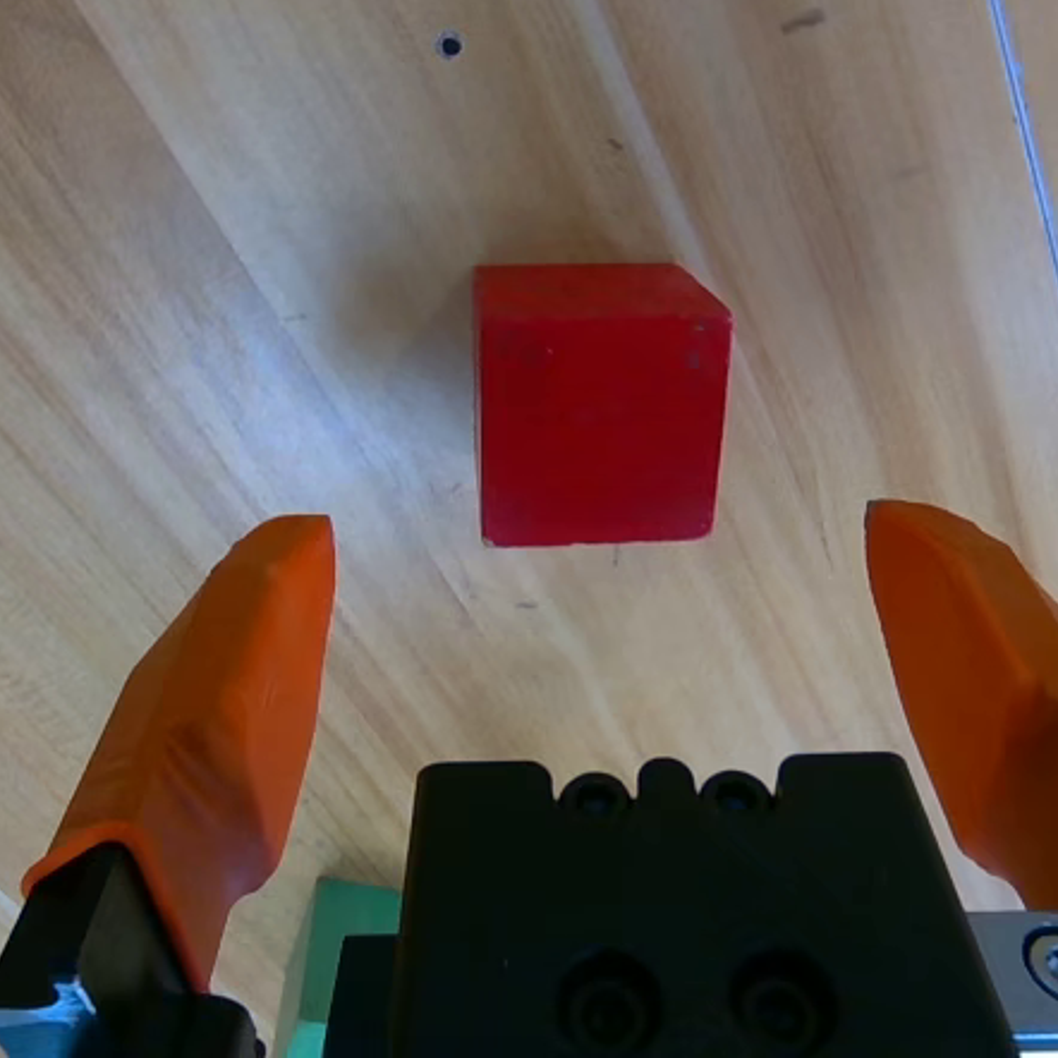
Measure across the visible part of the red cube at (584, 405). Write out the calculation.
True size ≈ 4.0 cm
Edges: (479, 405), (726, 405)
Apparent size = 726 - 479 = 247 px
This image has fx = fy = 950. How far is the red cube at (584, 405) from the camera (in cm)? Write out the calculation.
Depth = focal length × true size / apparent size = 950 × 4.0 / 247 = 15.4 cm
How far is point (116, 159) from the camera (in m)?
0.165
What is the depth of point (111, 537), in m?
0.195
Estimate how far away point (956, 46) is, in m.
0.171
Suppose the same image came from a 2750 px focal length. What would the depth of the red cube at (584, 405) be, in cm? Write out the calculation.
Depth = focal length × true size / apparent size = 2750 × 4.0 / 247 = 44.5 cm
